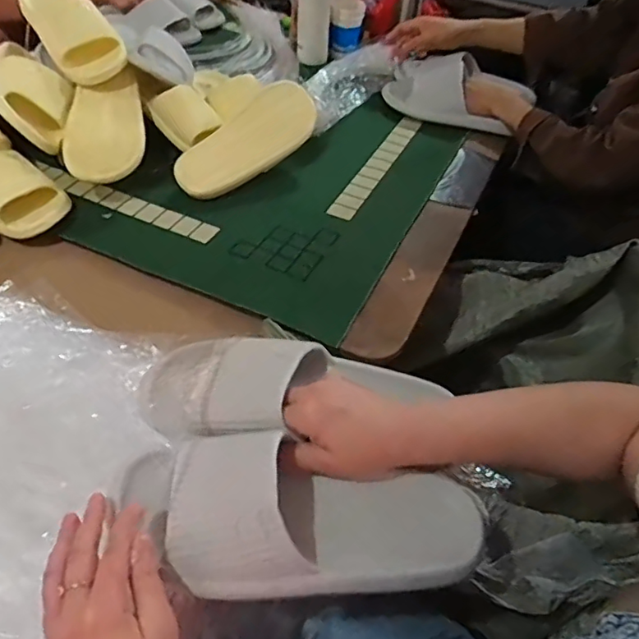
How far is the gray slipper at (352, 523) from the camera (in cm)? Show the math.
Edge pixels: (120, 507), (464, 488)
Physical size parallel to the image plane: about 26.2 cm
Size in pixels = sqrt((464 - 120)^2 + (507 - 488)^2) = 345 px
Focal length: about 560 px
Distance from the camera = focal length * physical size / size in pixels = 560 * 26.2 / 345 = 42.5 cm
